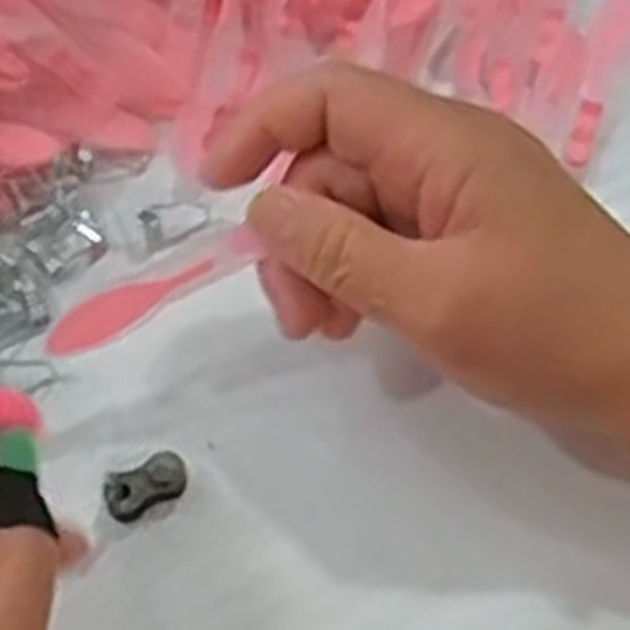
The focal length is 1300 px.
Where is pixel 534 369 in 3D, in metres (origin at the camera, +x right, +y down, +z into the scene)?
(0.052, 0.013, 0.310)

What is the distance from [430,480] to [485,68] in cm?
14.0

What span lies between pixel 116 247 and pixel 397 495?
117 millimetres

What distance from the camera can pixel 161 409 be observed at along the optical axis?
0.38m

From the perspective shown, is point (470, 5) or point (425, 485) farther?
point (470, 5)

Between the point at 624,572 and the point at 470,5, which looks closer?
the point at 624,572

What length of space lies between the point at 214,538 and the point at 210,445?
2.7cm

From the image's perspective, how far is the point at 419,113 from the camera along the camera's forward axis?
31.8cm

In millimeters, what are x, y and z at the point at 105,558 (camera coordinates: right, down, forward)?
(-57, 66, 355)

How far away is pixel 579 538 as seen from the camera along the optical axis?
1.174 feet

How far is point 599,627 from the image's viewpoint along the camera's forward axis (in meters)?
0.35

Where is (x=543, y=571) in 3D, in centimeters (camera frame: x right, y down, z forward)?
(6.1, 6.9, 35.3)

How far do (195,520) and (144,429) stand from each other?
31mm

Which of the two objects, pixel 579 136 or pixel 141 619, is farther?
pixel 579 136

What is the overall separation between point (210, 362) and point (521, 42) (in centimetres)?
14.9

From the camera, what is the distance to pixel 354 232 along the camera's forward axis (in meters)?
0.32

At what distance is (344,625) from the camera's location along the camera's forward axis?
346 millimetres

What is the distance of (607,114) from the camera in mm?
417

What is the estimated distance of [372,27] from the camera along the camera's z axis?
42.5 cm

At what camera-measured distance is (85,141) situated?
41.3cm

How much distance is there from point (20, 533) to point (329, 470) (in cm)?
10.9
